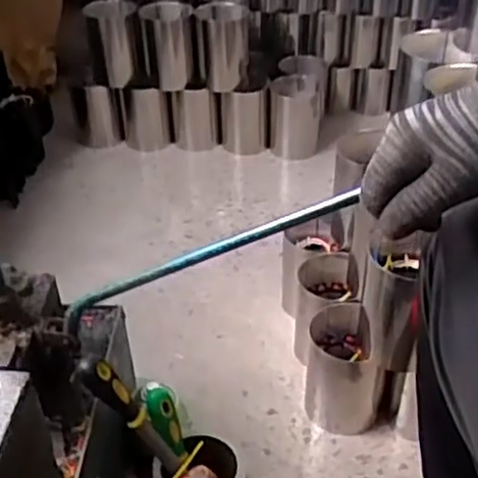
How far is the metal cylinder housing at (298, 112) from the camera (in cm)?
174.7
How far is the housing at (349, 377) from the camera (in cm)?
107.0
